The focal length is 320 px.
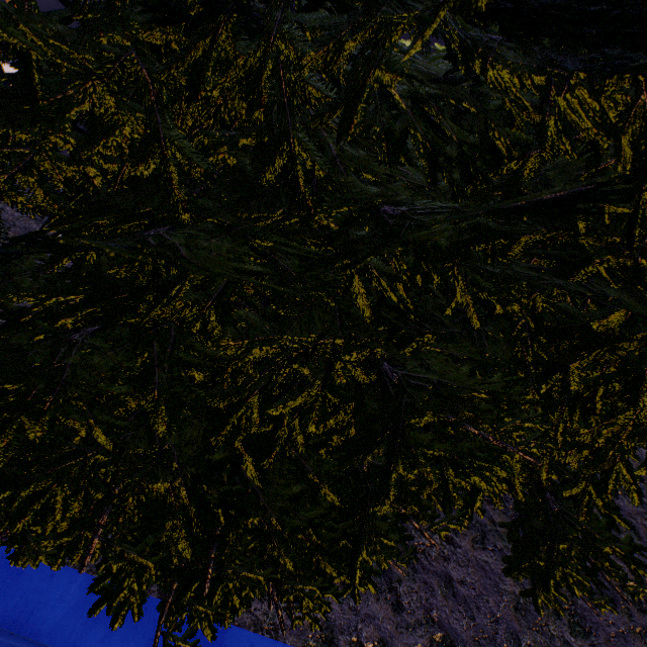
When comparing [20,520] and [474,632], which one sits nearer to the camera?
[20,520]

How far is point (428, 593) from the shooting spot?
3.49 metres

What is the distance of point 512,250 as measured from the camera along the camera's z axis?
1.76 m

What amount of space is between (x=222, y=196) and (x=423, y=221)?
894mm

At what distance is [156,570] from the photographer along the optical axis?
3.77ft

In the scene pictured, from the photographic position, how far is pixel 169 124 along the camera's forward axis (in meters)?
1.06

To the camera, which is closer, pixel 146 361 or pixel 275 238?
pixel 275 238

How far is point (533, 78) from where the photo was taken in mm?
1476

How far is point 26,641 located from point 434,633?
145 inches

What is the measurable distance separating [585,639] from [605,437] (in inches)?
94.7

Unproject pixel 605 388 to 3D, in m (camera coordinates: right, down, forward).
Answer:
(2.19, 0.51, 2.51)

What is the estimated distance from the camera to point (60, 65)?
1.21 m

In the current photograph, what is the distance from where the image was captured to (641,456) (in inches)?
198

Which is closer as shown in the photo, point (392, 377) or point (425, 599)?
point (392, 377)

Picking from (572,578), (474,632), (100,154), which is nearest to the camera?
(100,154)

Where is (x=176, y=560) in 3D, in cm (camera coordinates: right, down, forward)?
(-62, 100, 137)

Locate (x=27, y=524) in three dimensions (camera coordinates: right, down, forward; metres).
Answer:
(-1.04, 0.71, 1.14)

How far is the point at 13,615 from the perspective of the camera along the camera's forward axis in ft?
9.44

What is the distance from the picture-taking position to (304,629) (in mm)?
3152

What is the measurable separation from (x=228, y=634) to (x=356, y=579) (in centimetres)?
228

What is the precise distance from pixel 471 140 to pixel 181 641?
151 inches

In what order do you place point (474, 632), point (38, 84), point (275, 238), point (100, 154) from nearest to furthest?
point (275, 238) → point (38, 84) → point (100, 154) → point (474, 632)

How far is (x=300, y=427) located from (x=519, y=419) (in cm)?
104
